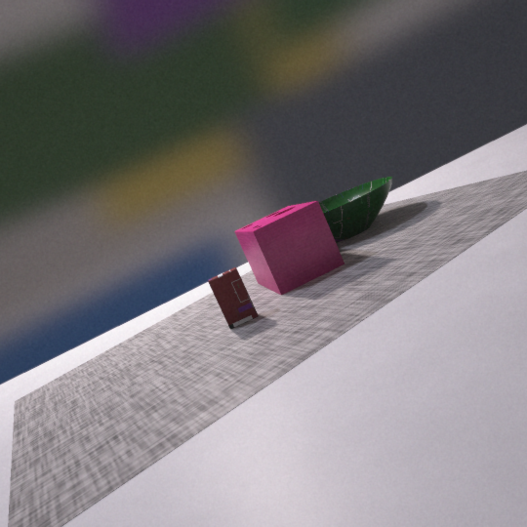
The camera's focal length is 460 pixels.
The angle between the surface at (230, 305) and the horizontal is 90°.
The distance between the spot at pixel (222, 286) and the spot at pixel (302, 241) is 10.6 cm.
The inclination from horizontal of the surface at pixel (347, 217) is 49°.
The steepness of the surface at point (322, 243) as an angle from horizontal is 90°.
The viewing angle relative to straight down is 81°.
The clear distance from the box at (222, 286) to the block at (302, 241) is 4.3 cm.
